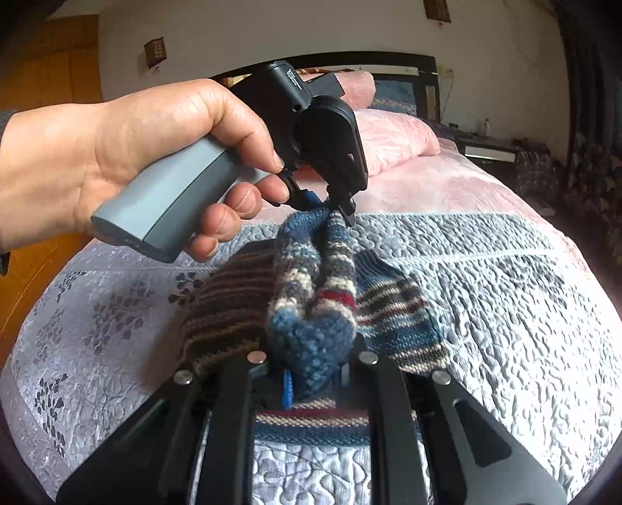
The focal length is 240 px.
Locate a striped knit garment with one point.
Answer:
(311, 295)

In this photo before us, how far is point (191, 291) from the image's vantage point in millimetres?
386

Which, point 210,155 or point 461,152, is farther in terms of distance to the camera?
point 461,152

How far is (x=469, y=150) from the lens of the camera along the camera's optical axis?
1130 millimetres

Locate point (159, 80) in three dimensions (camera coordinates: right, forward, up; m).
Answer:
(-1.271, 1.252, 1.457)

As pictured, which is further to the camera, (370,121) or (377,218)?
(370,121)

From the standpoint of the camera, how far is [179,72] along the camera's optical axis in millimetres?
1234

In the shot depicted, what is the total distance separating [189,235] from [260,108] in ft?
0.334

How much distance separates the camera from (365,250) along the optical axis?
414 mm

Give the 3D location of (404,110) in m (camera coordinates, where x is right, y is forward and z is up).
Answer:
(0.550, 1.170, 0.879)

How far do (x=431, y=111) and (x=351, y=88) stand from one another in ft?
2.572

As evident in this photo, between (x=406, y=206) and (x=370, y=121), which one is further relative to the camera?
(x=370, y=121)

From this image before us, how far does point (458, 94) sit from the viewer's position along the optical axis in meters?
1.166

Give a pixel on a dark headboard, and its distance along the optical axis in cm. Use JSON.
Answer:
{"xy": [349, 62], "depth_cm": 116.9}

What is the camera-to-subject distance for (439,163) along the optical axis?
0.800 meters

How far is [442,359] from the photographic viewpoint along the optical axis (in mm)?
202

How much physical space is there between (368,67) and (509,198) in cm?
124.3

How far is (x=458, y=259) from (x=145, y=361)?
536 mm

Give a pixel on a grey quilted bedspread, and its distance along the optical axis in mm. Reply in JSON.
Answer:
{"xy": [485, 295], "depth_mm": 293}

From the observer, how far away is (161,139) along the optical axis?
0.285ft
